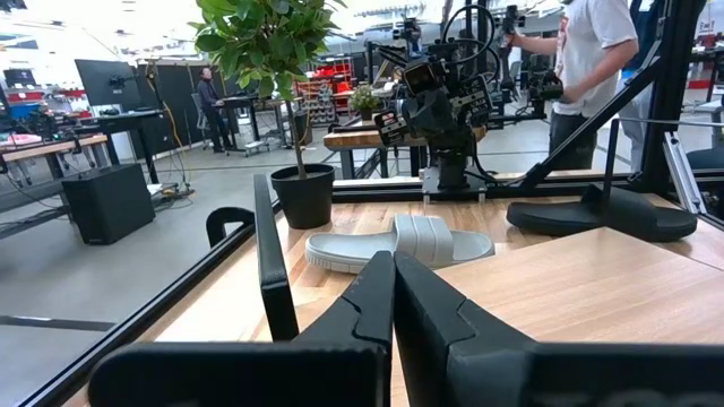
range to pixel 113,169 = 320.1 centimeters
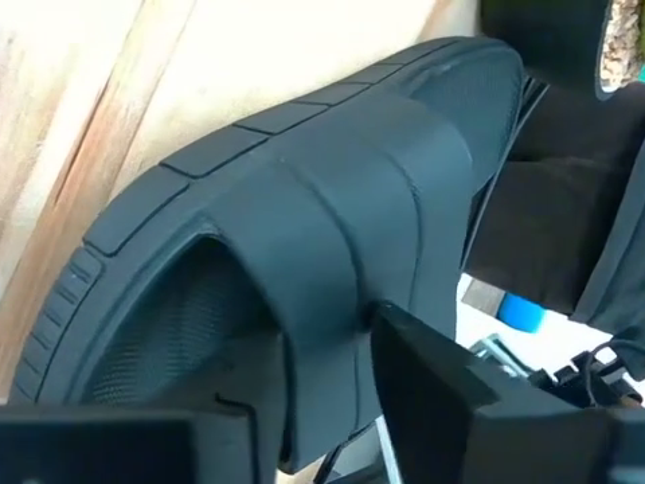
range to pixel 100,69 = 9.4 centimeters
